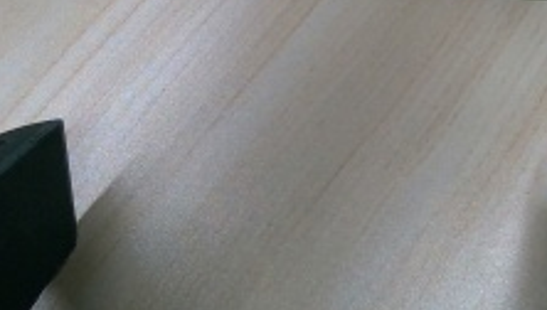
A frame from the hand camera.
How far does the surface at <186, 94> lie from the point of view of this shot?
about 112 mm
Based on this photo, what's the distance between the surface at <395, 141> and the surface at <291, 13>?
about 38 mm
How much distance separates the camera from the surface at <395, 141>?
about 107 mm
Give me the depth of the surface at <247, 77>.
about 113 mm
